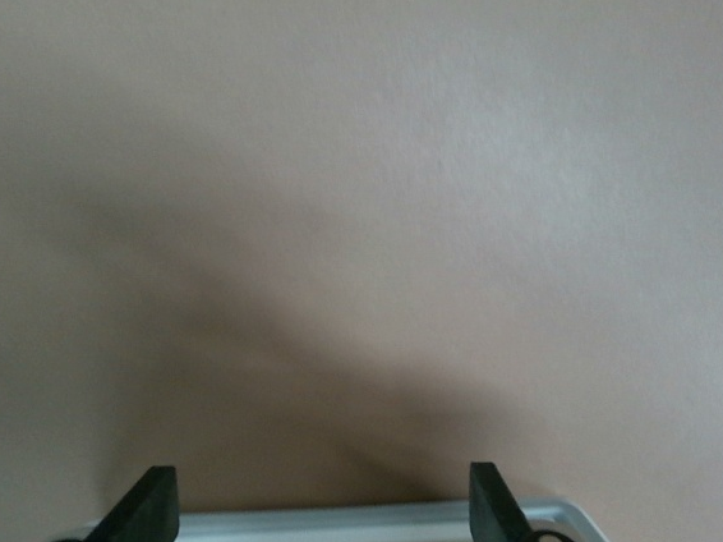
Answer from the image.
The spot at (97, 463) to the spot at (300, 220), how far in centimetres?

17.7 cm.

Please report the distance between the lens and the spot at (97, 463). I need it in centimetres.

26.7 cm.

What's the distance between the spot at (300, 518) and the spot at (599, 347) in centimetres?

19.2 cm.

depth from camera for the spot at (676, 22)
I need it in centimetres.

23.6 cm.

If I drew a straight line from the spot at (676, 22) to the spot at (196, 421), how long would it be in centimetres?

31.2 cm.

